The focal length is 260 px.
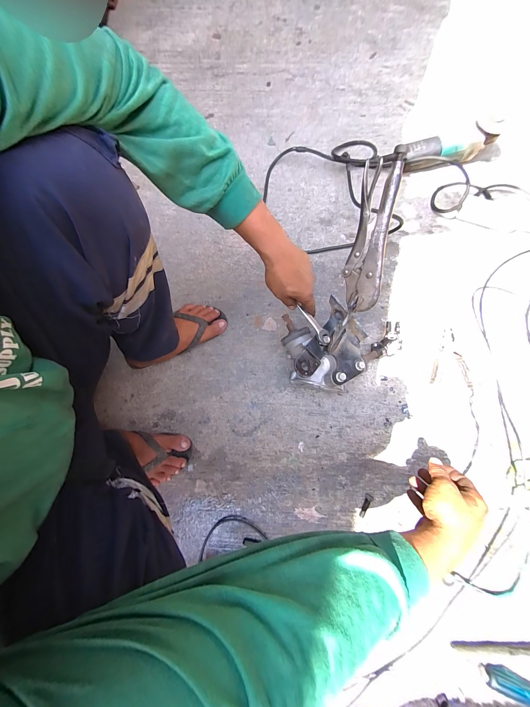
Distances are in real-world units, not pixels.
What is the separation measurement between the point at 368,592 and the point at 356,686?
481 mm

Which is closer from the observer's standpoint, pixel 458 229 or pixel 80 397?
pixel 80 397

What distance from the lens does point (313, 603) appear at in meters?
0.205

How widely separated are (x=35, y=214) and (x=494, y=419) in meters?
0.807

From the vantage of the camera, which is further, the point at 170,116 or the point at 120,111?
the point at 170,116

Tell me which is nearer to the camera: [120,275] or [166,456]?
[120,275]

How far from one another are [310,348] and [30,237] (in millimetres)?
394

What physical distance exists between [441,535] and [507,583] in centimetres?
43.0

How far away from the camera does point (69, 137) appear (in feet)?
0.628

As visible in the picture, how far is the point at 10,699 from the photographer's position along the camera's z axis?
0.132 m

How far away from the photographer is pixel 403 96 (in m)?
0.802

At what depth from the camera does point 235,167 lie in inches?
11.79

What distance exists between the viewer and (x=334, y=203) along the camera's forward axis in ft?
2.325

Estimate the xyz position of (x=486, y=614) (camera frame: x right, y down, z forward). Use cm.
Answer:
(42.3, 49.8, 48.8)

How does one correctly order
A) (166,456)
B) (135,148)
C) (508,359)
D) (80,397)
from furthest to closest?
(508,359) → (166,456) → (80,397) → (135,148)

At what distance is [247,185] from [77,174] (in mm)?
192

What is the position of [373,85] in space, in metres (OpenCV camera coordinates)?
(0.346, -0.857, 0.819)

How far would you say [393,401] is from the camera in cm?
57.9

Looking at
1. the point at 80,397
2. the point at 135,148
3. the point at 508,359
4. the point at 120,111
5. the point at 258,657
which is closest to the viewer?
the point at 258,657

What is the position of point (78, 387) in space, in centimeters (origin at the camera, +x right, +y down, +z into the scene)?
(-29.3, 5.4, 40.1)

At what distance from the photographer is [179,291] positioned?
662 millimetres

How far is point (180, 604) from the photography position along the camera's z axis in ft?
0.604

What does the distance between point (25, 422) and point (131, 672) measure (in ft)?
0.703
